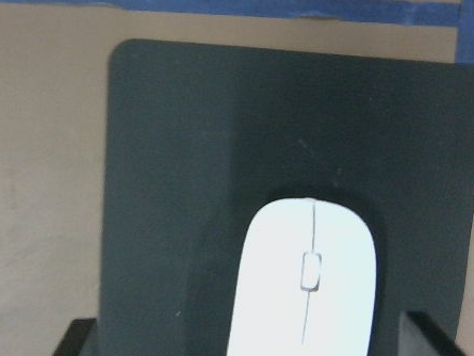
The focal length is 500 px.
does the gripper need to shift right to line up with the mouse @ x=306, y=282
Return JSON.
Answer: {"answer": true}
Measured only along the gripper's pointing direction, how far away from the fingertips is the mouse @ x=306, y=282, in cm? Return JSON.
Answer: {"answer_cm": 3.8}
